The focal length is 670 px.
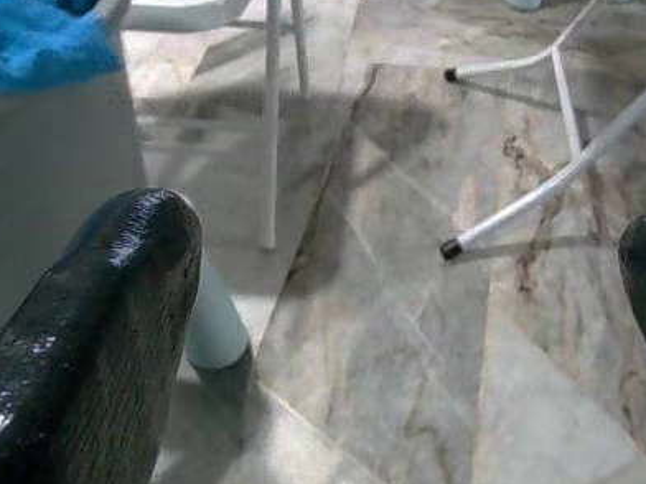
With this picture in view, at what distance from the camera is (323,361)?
95.5 centimetres

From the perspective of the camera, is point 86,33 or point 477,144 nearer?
point 86,33

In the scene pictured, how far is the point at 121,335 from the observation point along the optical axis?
0.072 meters

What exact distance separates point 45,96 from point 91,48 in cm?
5.2

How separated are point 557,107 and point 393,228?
1.643ft

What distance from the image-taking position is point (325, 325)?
995 millimetres

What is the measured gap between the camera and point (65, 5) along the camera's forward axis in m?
0.442

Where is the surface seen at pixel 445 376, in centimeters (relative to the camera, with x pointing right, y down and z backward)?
(17.0, 18.4, -93.0)

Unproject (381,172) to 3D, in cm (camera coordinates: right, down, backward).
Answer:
(10.8, -12.9, -122.2)

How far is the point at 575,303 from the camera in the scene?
100.0 centimetres

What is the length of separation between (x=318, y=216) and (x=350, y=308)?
201mm

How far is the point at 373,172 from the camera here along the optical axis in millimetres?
1223

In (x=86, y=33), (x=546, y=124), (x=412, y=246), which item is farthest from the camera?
(x=546, y=124)

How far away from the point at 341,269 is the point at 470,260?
207 millimetres

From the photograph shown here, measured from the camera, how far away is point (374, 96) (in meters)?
1.382

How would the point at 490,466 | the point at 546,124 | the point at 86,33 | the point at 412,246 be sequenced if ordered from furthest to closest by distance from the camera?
1. the point at 546,124
2. the point at 412,246
3. the point at 490,466
4. the point at 86,33

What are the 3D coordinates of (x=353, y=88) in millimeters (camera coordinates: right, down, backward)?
(65, -329, -1408)

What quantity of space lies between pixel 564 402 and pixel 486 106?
2.208ft

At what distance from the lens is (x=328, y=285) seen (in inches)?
41.12

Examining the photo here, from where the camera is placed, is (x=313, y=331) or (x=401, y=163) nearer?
(x=313, y=331)

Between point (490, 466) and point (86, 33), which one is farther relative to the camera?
point (490, 466)

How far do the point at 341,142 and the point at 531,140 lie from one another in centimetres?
37.0

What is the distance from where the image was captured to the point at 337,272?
1.062 meters
